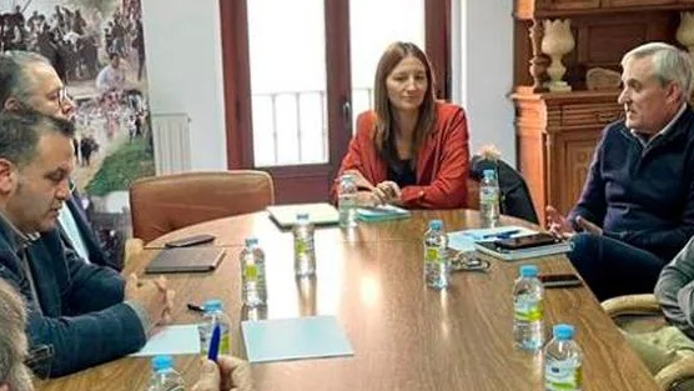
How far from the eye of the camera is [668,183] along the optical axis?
3524 mm

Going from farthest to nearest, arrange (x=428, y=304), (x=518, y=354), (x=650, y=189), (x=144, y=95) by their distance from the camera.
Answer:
1. (x=144, y=95)
2. (x=650, y=189)
3. (x=428, y=304)
4. (x=518, y=354)

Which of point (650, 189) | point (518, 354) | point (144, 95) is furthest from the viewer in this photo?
point (144, 95)

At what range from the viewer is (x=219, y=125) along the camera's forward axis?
5999mm

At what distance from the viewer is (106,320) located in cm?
227

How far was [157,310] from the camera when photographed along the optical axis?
248 centimetres

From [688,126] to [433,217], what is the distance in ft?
2.89

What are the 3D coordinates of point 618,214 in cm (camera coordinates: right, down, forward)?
(92, 6, 367)

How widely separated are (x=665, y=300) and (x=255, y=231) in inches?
54.1

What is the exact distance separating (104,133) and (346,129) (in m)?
1.66

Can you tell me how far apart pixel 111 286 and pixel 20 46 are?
219 cm

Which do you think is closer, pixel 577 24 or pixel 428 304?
pixel 428 304

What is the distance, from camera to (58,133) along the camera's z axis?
2320 millimetres

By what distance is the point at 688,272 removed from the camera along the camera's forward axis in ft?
9.55

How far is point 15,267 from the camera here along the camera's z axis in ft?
7.43

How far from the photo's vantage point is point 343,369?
2167mm

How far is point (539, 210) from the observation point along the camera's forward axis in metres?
5.76

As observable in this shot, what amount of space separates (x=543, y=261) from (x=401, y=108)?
1337 millimetres

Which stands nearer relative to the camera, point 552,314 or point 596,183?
point 552,314

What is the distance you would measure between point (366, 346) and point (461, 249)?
0.90 meters

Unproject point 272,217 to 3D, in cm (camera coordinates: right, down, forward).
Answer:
(-27, 8, 382)

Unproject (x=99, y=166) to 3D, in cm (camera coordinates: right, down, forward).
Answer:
(-116, -13, 498)

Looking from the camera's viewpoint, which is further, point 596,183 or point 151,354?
point 596,183
